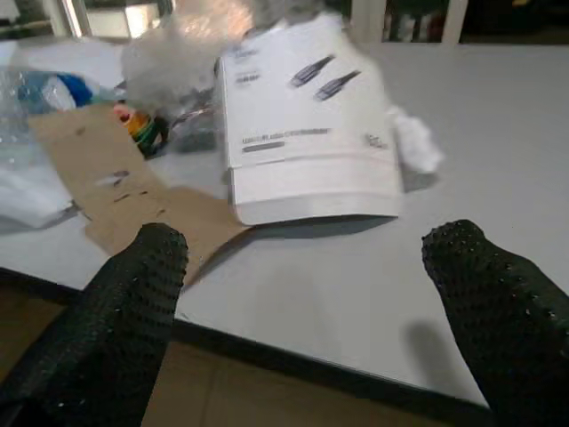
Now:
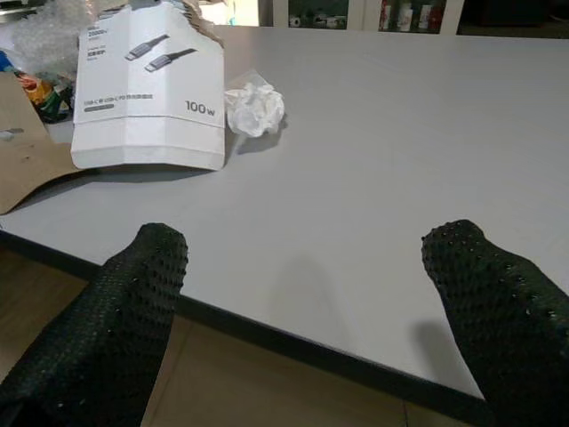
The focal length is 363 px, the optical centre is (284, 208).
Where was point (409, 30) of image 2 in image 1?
[411, 41]
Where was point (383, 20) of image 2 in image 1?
[385, 31]
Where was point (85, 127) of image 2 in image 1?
[249, 172]
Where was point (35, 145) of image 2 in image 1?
[151, 191]
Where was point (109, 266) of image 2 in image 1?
on the gripper
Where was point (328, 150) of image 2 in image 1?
[508, 185]
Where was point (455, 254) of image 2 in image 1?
on the gripper
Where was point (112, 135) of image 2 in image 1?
[288, 181]
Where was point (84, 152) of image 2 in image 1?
[252, 204]
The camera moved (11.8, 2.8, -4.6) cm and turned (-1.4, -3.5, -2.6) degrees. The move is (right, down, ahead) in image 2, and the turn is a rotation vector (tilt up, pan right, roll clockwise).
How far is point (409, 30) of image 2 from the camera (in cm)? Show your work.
In image 1: (411, 41)
Lens distortion: small
With the camera's turn undone = (411, 41) rotated by (1.4, 3.5, 2.6) degrees = (446, 33)
Shift in x = 446 - 409 = 37 px
Pixels from centre = 446 - 284 = 162 px
Depth = (focal length * move right - pixels from centre * move ahead) / shift = (363 * 11.8 - 162 * (-4.6)) / 37 = (4283.4 - (-745.2)) / 37 = 5028.6 / 37 = 135.9 cm
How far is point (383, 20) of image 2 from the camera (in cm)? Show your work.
In image 1: (385, 31)
Lens distortion: small
With the camera's turn undone = (385, 31) rotated by (1.4, 3.5, 2.6) degrees = (419, 22)
Shift in x = 419 - 383 = 36 px
Pixels from centre = 419 - 284 = 135 px
Depth = (focal length * move right - pixels from centre * move ahead) / shift = (363 * 11.8 - 135 * (-4.6)) / 36 = (4283.4 - (-621)) / 36 = 4904.4 / 36 = 136.2 cm
